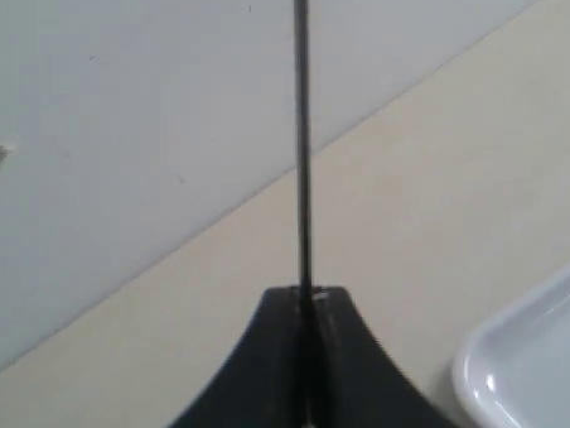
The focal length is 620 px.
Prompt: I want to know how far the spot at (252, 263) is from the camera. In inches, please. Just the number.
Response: 15.3

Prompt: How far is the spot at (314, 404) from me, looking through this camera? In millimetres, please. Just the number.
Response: 104

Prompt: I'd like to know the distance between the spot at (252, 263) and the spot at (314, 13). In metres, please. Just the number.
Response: 0.168

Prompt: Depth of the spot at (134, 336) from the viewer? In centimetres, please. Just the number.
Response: 37.3

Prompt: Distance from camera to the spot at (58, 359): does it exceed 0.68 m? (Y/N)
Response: N

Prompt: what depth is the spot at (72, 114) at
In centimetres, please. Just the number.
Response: 34.8

